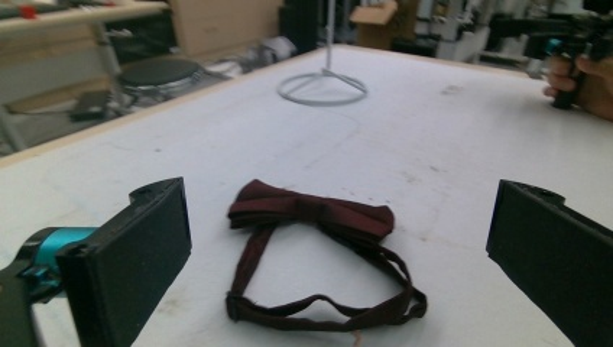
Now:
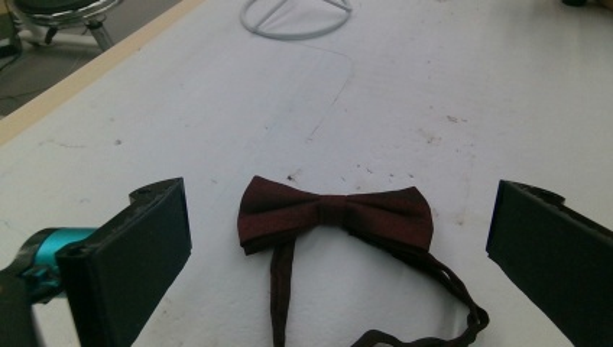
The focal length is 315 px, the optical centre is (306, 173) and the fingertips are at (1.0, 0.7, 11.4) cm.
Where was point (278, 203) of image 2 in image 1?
[266, 194]
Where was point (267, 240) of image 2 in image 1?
[251, 217]
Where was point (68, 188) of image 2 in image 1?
[109, 174]
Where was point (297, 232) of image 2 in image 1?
[277, 219]
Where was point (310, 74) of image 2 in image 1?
[321, 127]
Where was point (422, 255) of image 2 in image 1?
[376, 242]
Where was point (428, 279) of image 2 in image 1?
[384, 275]
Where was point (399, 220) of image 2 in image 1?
[363, 218]
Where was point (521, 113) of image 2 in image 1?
[497, 172]
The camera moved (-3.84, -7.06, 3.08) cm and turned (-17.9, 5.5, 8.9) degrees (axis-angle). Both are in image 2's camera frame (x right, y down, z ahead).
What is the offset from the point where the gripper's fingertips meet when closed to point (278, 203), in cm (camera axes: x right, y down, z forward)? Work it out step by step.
Match in image 1: (266, 194)
Lens distortion: small
With the camera's turn undone = (266, 194) rotated by (17.9, -5.5, -8.9) degrees = (229, 103)
Disparity in y = 103 - 203 = -100 px
Pixels from centre = 103 - 173 = -70 px
Depth = (focal length * move down - pixels from centre * move ahead) / disparity = (315 * (-7.06) - (-70) * 3.08) / (-100) = (-2223.9 - (-215.6)) / (-100) = -2008.3 / (-100) = 20.1 cm
Right of the camera = (x - centre x) * depth / focal length = (278 - 306) * 20.1 / 315 = -1.8 cm
Down from the camera = (y - centre y) * depth / focal length = (203 - 173) * 20.1 / 315 = 1.9 cm
Offset = (right, down, depth) - fingertips = (-1.8, 1.9, 20.1) - (1.0, 0.7, 11.4) = (-2.8, 1.2, 8.7) cm
Would the fingertips close on that exact spot? no
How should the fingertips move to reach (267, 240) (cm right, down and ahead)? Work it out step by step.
Match in image 1: (251, 217)
Lens distortion: small
With the camera's turn undone = (251, 217) rotated by (17.9, -5.5, -8.9) degrees = (219, 129)
Disparity in y = 129 - 240 = -111 px
Pixels from centre = 129 - 173 = -44 px
Depth = (focal length * move down - pixels from centre * move ahead) / disparity = (315 * (-7.06) - (-44) * 3.08) / (-111) = (-2223.9 - (-135.52)) / (-111) = -2088.38 / (-111) = 18.8 cm
Right of the camera = (x - centre x) * depth / focal length = (267 - 306) * 18.8 / 315 = -2.3 cm
Down from the camera = (y - centre y) * depth / focal length = (240 - 173) * 18.8 / 315 = 4.0 cm
Offset = (right, down, depth) - fingertips = (-2.3, 4.0, 18.8) - (1.0, 0.7, 11.4) = (-3.3, 3.3, 7.4) cm
Would the fingertips close on that exact spot? no
